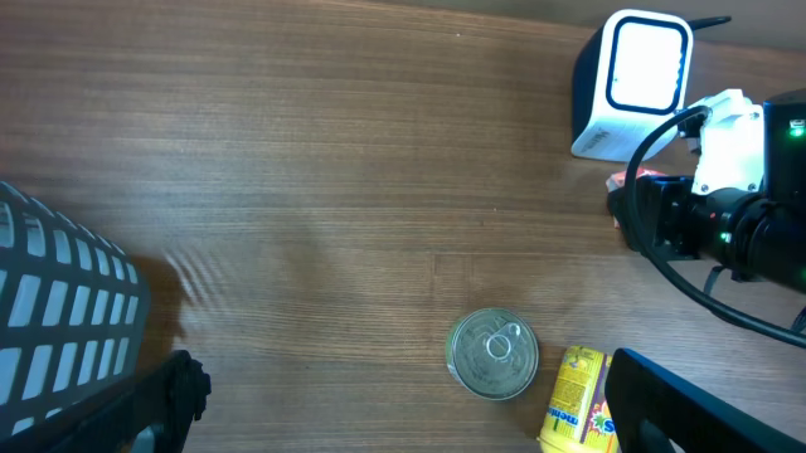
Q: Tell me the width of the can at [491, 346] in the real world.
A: approximately 79 mm
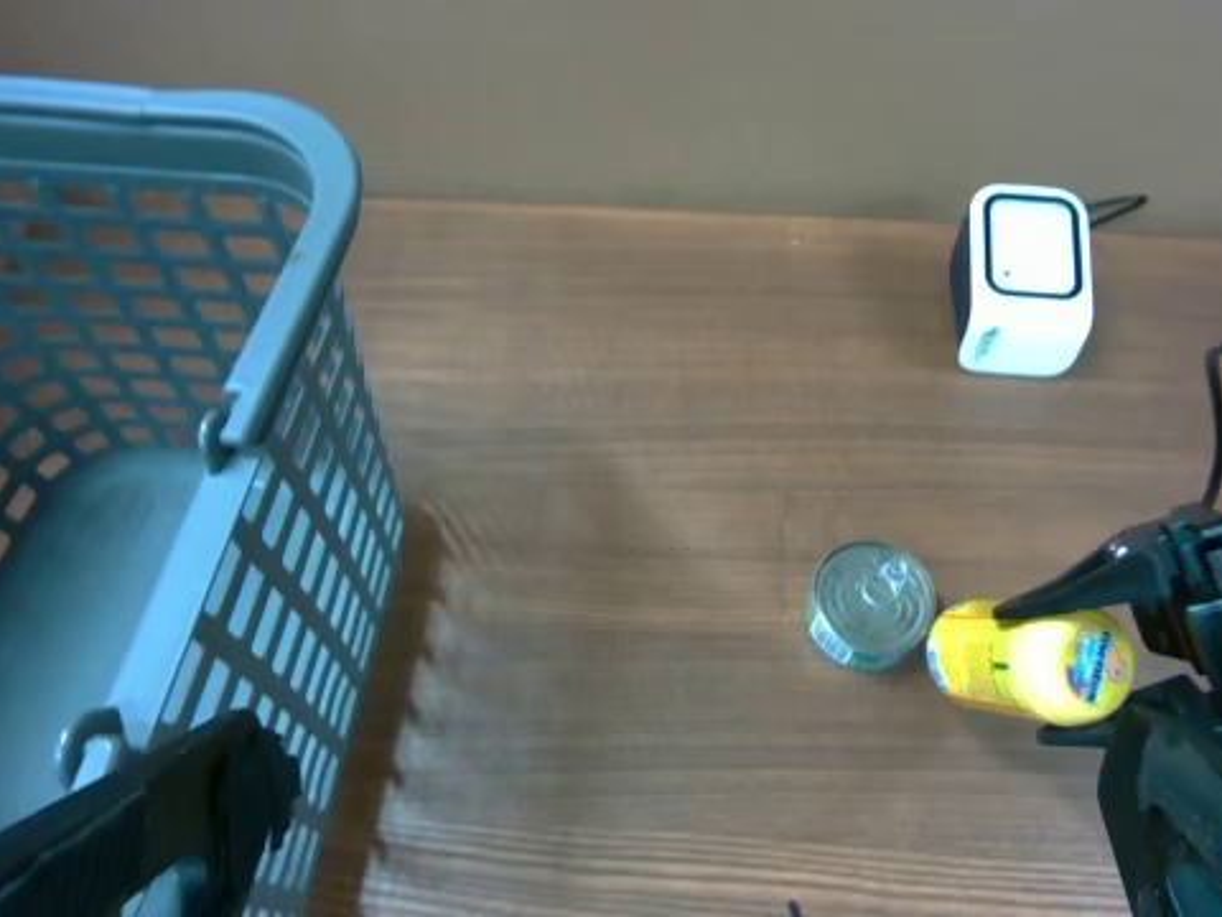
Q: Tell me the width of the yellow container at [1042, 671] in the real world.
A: approximately 46 mm
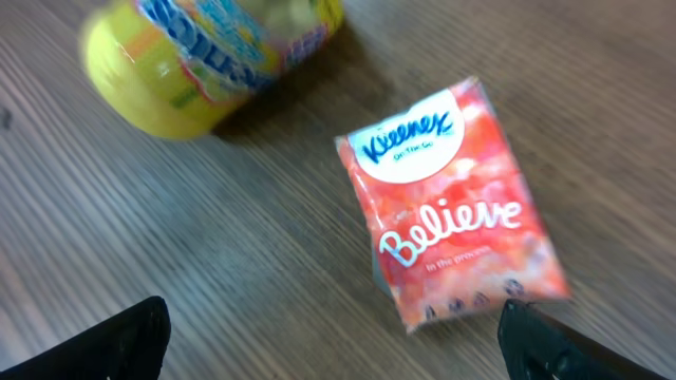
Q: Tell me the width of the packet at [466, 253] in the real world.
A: approximately 50 mm
